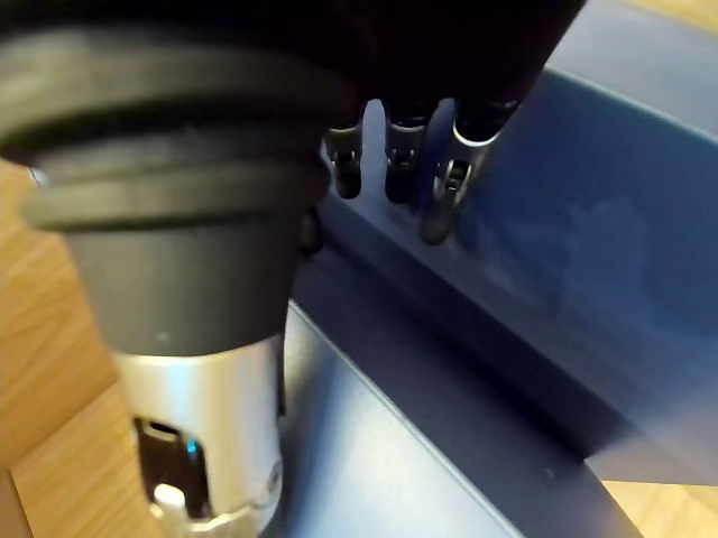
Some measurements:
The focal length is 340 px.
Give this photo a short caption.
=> Robot hand over a dark blue object
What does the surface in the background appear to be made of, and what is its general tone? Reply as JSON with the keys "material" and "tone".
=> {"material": "wood", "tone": "light brown"}
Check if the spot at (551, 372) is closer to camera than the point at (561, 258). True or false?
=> False
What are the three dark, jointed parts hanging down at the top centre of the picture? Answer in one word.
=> Fingers
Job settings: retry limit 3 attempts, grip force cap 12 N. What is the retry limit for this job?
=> 3 attempts
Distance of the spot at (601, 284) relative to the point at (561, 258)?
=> 1.5 centimeters
